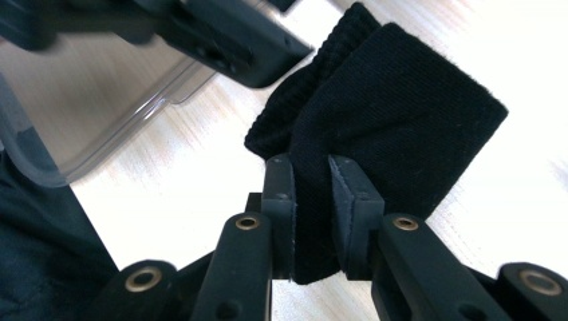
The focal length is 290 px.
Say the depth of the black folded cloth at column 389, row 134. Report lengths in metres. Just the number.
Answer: 0.092
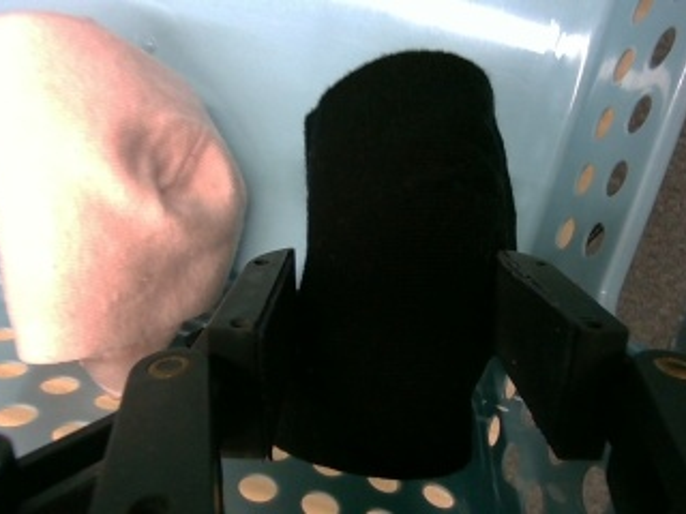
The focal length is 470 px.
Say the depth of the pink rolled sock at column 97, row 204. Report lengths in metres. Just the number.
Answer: 0.109
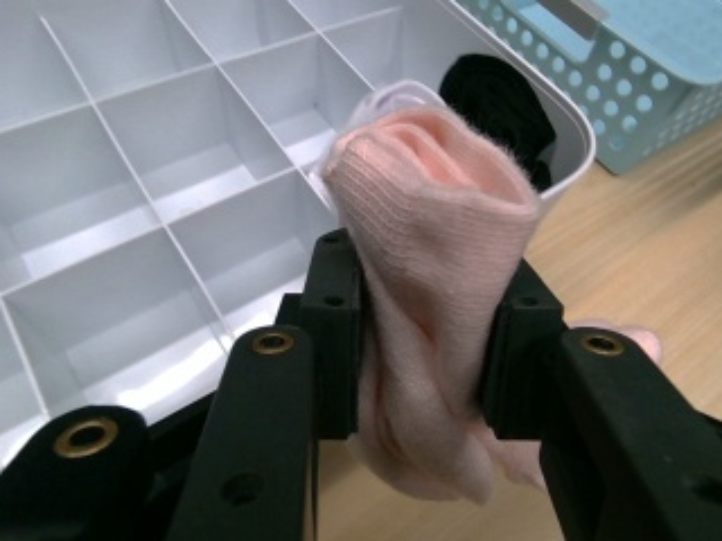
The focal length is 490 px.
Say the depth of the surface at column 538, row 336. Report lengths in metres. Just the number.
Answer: 0.080
